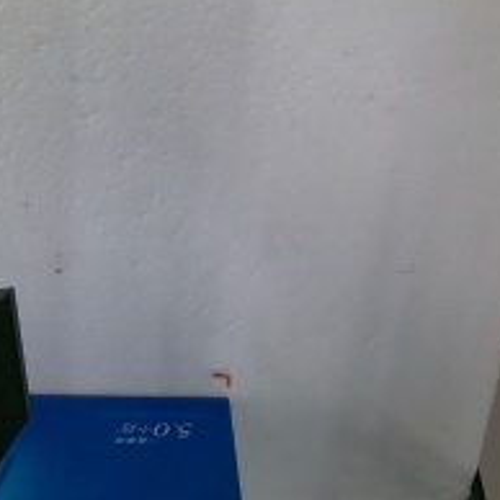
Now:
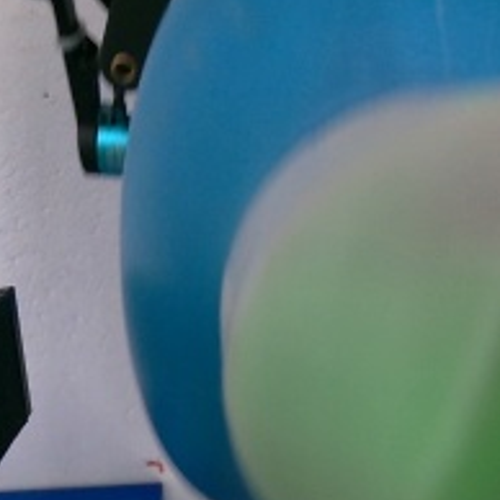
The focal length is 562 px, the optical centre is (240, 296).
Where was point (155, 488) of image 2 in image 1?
[223, 402]
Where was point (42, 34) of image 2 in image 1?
out of view
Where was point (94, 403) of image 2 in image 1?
[162, 301]
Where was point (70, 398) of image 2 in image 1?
[137, 293]
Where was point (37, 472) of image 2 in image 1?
[92, 378]
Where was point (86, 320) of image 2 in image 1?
[163, 202]
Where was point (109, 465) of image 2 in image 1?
[172, 374]
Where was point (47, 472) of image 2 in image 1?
[103, 378]
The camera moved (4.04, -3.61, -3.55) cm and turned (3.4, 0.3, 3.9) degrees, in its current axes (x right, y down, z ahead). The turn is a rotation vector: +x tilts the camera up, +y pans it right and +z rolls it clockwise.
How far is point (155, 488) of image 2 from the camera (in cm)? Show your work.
In image 1: (223, 402)
Lens distortion: small
With the camera's turn undone = (223, 402) rotated by (-3.4, -0.3, -3.9) degrees = (228, 438)
Shift in x = 228 - 155 = 73 px
Pixels from centre = 228 - 240 = -12 px
Depth = (focal length × move right - pixels from centre × move ahead) / shift = (562 × 4.04 - (-12) × (-3.55)) / 73 = (2270.48 - 42.6) / 73 = 2227.88 / 73 = 30.5 cm
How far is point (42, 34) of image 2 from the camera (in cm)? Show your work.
In image 1: out of view, so can't triangulate
Estimated depth ≈ 24.2 cm
